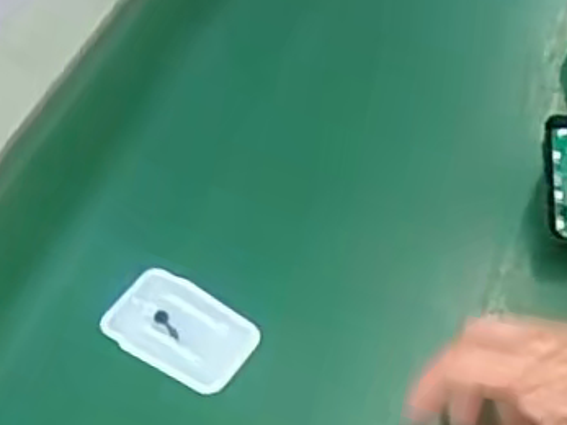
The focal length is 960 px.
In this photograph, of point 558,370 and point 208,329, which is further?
point 208,329

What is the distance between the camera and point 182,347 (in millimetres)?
451

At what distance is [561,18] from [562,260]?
0.654 feet

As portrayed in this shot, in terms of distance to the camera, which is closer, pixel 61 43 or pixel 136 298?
pixel 136 298

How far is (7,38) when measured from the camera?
58.6 cm

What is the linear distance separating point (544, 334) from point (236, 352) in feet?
0.48

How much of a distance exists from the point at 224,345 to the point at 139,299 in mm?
49

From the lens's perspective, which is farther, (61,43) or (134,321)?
(61,43)

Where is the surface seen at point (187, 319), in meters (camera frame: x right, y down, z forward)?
(-0.046, 0.051, 0.460)

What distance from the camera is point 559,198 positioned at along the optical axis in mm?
479

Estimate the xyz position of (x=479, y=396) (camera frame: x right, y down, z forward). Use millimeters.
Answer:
(78, 73, 376)

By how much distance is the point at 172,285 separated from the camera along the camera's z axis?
1.547ft

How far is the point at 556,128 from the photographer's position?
1.611 ft

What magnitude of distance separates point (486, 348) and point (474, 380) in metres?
0.02

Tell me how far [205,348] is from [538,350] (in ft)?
0.52

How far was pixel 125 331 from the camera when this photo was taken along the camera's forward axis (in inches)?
17.97

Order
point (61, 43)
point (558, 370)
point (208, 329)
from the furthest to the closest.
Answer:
point (61, 43) → point (208, 329) → point (558, 370)

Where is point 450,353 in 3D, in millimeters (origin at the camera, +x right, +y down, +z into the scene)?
(70, 59, 398)

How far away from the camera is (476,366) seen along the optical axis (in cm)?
38.4

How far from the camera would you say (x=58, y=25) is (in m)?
0.62

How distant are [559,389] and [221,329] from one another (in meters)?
0.17

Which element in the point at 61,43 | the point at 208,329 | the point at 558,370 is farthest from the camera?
the point at 61,43

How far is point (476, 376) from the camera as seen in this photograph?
1.249ft
